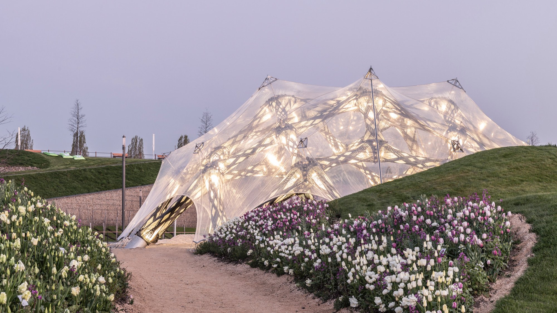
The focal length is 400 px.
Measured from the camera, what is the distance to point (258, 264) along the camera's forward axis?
1011 centimetres

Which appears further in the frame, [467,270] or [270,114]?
[270,114]

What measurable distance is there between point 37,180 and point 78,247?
39.5 meters

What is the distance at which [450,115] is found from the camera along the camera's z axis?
67.4 feet

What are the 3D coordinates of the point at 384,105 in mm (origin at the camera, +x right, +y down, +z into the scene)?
(5047, -2427, 18828)

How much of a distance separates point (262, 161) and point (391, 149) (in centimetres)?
586

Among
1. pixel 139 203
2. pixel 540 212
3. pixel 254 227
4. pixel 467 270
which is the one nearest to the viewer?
pixel 467 270

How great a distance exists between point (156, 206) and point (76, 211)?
24975 mm

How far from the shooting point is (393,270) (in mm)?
5363

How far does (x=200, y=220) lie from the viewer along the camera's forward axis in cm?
1565

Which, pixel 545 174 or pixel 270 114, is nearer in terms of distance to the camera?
pixel 545 174

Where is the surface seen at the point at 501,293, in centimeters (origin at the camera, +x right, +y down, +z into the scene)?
(319, 197, 566)

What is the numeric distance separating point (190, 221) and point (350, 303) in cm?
3595

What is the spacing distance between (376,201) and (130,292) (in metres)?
8.89

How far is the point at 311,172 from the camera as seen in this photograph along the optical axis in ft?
54.3

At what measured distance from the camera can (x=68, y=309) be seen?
13.8 feet

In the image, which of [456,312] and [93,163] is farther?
[93,163]

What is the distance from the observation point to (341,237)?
7.11m

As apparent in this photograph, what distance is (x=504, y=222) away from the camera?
7.43 m

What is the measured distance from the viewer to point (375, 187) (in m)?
15.5

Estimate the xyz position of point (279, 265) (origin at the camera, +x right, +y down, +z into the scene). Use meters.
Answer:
(0.02, 2.52, 9.16)

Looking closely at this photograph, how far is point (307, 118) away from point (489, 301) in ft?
44.5

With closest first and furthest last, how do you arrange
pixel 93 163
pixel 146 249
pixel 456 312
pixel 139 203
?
pixel 456 312 < pixel 146 249 < pixel 139 203 < pixel 93 163
